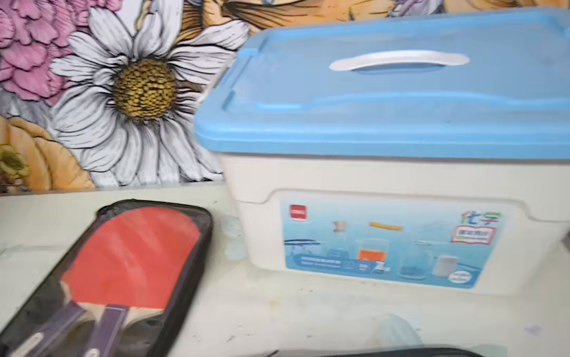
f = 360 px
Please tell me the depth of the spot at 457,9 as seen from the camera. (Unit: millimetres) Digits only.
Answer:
482
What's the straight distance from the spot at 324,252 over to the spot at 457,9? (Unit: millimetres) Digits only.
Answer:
315
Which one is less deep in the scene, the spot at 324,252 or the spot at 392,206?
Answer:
spot at 392,206
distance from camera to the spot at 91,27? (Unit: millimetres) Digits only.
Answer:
490
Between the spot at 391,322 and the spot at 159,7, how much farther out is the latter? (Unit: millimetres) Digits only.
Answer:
129
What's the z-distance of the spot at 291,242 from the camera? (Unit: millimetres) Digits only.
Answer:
366
